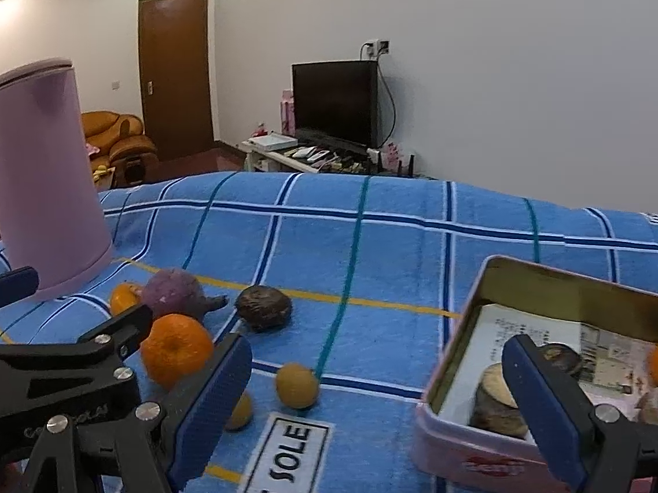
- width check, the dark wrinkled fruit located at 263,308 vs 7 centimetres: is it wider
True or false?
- False
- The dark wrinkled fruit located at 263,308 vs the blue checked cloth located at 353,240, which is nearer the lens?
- The dark wrinkled fruit
